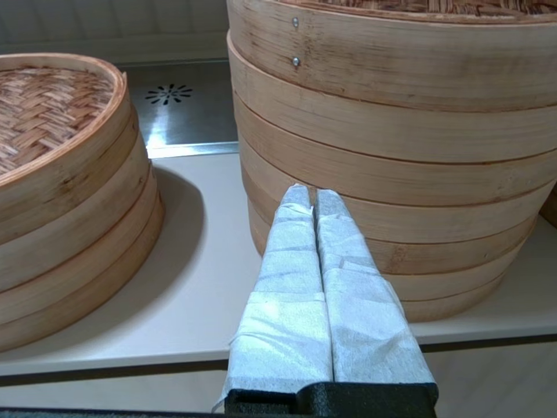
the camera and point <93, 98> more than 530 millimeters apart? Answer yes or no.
no
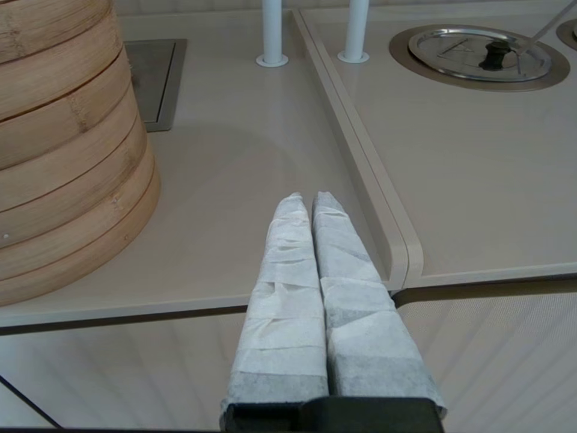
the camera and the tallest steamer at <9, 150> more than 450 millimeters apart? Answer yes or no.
no
